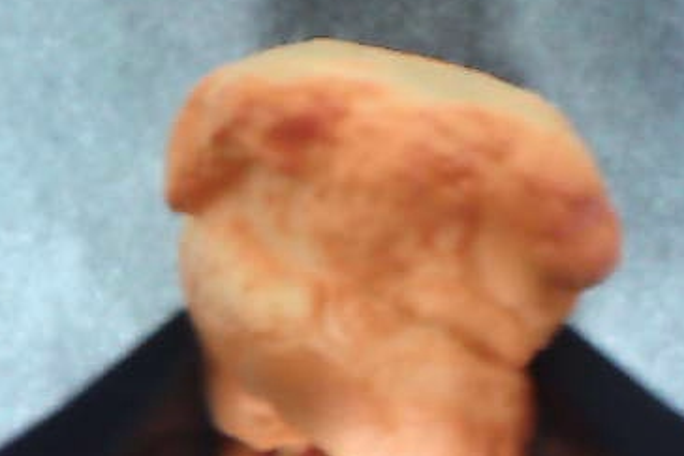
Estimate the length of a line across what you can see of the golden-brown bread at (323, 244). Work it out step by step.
Actual size ≈ 4.4 cm
Endpoints: (167, 189), (557, 326)
Size in the image = sqrt((557 - 167)^2 + (326 - 189)^2) = 413 px
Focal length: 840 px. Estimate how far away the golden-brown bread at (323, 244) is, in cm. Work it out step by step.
Depth = focal length * actual size / size in the image = 840 * 4.4 / 413 = 8.9 cm
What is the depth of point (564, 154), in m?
0.086
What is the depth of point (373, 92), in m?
0.087
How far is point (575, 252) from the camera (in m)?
0.083
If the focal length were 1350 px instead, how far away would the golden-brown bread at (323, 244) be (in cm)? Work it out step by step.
Depth = focal length * actual size / size in the image = 1350 * 4.4 / 413 = 14.4 cm
